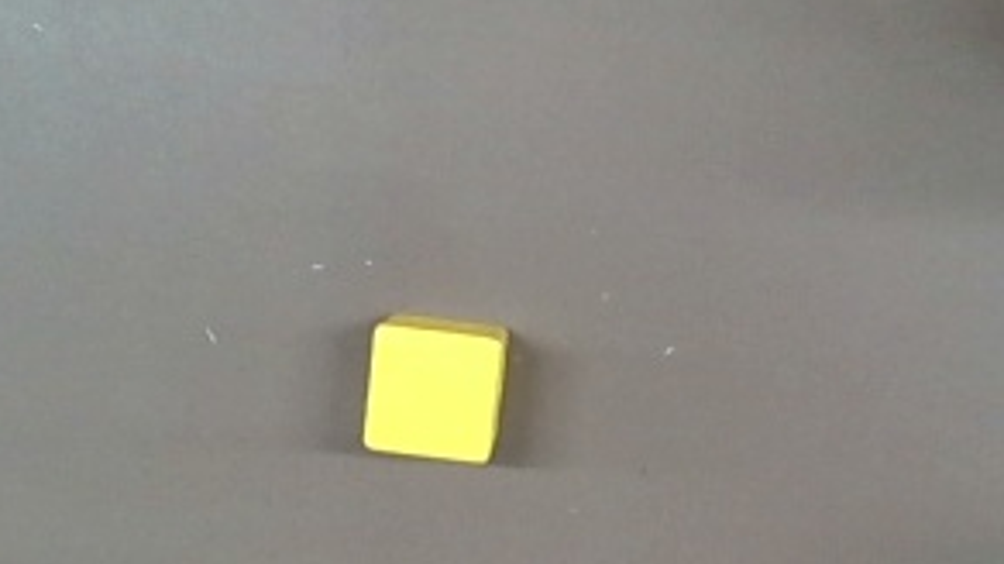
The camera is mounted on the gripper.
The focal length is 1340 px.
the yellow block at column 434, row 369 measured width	5.2 cm
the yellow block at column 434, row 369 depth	51.3 cm
